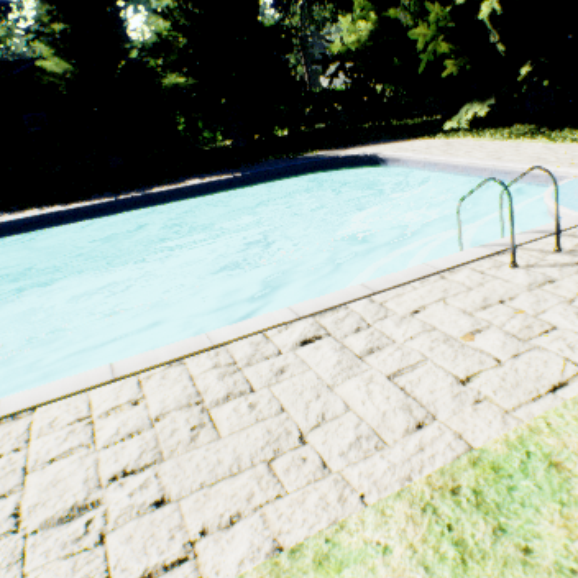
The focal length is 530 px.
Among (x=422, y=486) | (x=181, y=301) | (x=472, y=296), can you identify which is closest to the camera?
(x=422, y=486)

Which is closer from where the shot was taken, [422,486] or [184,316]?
[422,486]

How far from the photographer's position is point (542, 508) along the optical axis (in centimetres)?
261

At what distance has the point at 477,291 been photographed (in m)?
5.02

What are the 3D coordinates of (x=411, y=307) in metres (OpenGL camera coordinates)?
(1.18, -0.16, -4.94)

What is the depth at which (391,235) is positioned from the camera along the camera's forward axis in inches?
548

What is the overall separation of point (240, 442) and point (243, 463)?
0.21 metres

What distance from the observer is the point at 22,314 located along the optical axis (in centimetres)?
1381

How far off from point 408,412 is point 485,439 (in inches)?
21.0

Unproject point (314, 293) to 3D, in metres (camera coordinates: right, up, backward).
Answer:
(0.60, -0.04, -11.50)

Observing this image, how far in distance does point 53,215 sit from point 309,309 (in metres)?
10.3

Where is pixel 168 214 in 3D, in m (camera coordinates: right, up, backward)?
(-3.16, 2.07, -14.36)

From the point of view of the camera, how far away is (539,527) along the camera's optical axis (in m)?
2.52

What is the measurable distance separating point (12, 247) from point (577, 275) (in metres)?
12.6

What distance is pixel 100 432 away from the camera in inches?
156

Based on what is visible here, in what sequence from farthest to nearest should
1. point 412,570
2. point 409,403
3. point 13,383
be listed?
point 13,383 → point 409,403 → point 412,570

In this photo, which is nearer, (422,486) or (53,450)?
(422,486)

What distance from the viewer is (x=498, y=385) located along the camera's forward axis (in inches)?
141

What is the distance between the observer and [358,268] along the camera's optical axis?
483 inches

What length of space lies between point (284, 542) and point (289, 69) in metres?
22.9

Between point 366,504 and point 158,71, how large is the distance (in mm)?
21026

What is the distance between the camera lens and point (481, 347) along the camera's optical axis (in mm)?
4062

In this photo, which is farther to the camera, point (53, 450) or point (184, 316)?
point (184, 316)
